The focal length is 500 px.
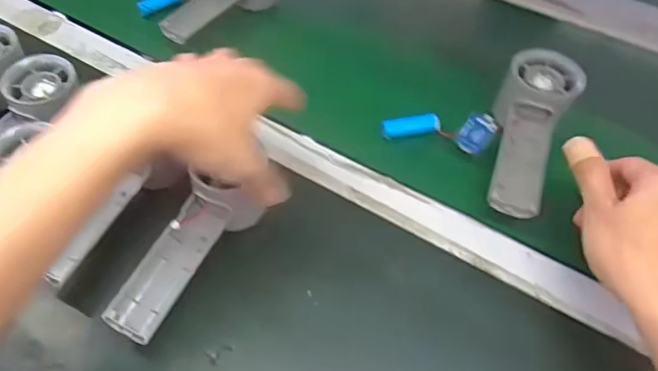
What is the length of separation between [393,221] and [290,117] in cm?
20.6

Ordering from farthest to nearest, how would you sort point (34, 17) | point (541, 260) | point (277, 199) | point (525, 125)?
1. point (34, 17)
2. point (525, 125)
3. point (541, 260)
4. point (277, 199)

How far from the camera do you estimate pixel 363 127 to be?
56.8cm

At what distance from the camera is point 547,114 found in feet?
1.472

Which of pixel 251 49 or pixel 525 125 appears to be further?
pixel 251 49

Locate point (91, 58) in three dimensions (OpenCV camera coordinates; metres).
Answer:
(-0.241, -0.129, 0.486)

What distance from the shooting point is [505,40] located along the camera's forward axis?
3.456 ft

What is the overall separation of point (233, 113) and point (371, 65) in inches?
12.59

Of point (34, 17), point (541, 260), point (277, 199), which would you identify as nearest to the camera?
point (277, 199)

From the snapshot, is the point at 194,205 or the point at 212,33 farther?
the point at 212,33

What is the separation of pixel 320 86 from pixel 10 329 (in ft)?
1.253

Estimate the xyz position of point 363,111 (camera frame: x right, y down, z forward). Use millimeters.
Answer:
(37, -82, 569)

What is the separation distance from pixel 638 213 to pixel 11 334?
1.366 feet

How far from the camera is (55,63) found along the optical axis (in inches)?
15.62

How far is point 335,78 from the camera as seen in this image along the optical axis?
1.851 feet

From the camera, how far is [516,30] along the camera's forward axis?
3.494ft

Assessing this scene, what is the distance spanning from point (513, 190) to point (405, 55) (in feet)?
0.730

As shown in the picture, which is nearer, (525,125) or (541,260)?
(541,260)

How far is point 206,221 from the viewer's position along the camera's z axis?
0.358 metres

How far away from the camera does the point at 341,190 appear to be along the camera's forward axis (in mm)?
414

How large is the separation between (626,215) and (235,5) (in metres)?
0.405

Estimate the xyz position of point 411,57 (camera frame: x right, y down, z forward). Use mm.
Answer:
(88, -140, 567)

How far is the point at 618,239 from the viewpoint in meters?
0.329
